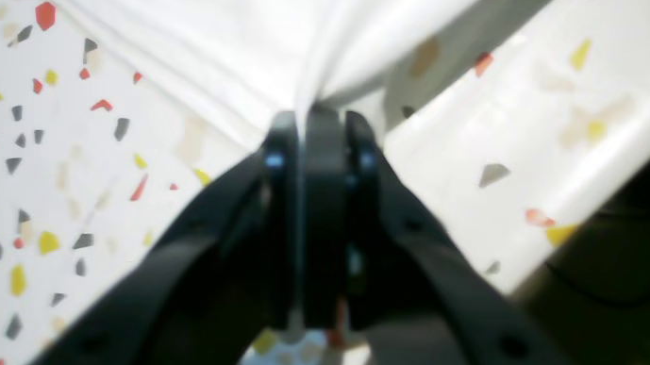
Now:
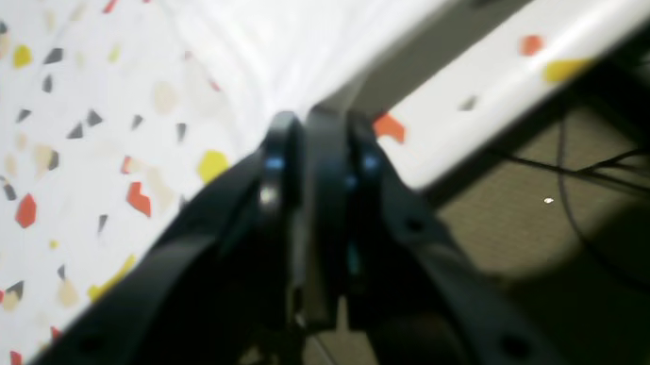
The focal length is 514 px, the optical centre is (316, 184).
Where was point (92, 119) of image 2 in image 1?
hidden
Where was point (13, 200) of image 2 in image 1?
out of view
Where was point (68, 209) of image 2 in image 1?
out of view
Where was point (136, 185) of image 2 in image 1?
hidden
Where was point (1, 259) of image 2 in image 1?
out of view
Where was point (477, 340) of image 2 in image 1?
on the gripper
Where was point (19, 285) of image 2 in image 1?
out of view
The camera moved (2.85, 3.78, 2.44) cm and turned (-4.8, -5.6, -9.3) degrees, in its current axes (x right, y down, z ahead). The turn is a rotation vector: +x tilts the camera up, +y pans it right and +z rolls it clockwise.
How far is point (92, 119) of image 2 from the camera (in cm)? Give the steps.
In image 1: hidden, so can't triangulate
Depth by eye ≈ 19.5 cm
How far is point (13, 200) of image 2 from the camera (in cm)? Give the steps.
In image 1: out of view, so can't triangulate
Depth by eye ≈ 21.5 cm
